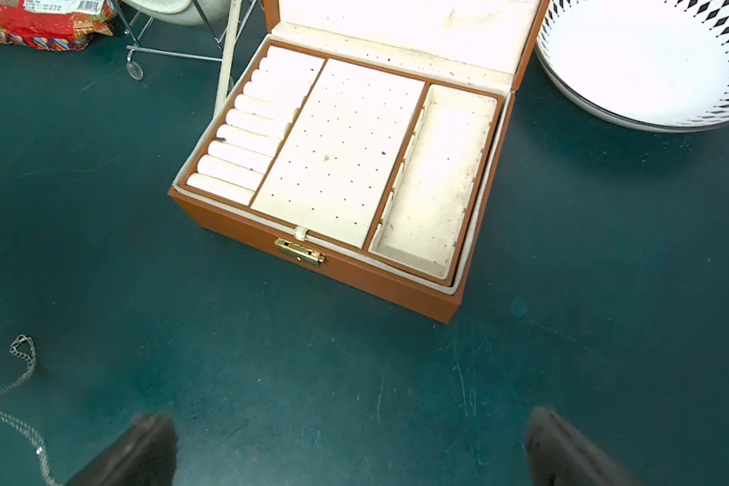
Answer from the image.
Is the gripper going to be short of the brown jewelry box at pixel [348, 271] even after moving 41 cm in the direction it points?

no

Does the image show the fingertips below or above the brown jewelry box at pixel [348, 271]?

below

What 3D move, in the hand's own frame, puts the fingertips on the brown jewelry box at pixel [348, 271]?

right by 0.2 cm; down by 6.7 cm; forward by 17.6 cm

